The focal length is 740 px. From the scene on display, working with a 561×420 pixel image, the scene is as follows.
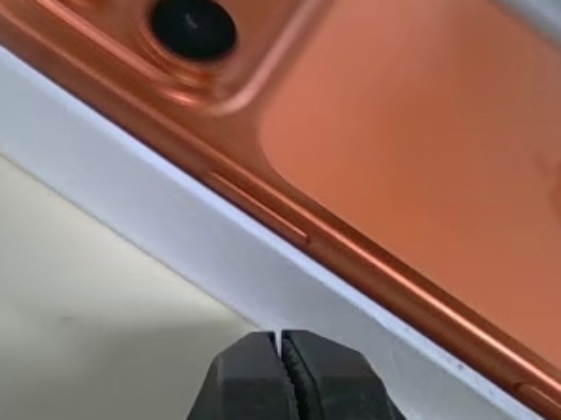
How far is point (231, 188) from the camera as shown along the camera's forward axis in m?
0.101

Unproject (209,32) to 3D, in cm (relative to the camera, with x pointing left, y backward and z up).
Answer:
(1.0, -10.6, 2.5)

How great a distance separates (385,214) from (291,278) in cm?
1.6

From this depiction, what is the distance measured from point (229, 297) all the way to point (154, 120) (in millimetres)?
30

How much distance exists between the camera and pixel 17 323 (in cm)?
10.1

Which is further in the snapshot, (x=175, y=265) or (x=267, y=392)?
(x=175, y=265)

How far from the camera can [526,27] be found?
0.146 meters

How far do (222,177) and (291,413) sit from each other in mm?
40

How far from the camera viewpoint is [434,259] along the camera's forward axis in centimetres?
10.7

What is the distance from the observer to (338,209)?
0.104 meters

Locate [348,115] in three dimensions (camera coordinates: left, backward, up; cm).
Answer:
(-1.0, -11.2, 1.4)

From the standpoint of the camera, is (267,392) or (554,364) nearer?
(267,392)

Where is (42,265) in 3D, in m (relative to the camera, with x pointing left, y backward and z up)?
(0.035, -0.107, -0.008)

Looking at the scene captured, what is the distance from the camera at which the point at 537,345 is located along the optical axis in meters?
0.106

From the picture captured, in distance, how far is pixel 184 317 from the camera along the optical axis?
0.374 feet

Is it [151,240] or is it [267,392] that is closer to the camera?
[267,392]

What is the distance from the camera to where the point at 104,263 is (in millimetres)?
111

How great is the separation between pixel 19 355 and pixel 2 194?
0.083 ft

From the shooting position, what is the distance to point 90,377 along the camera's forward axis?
4.02 inches
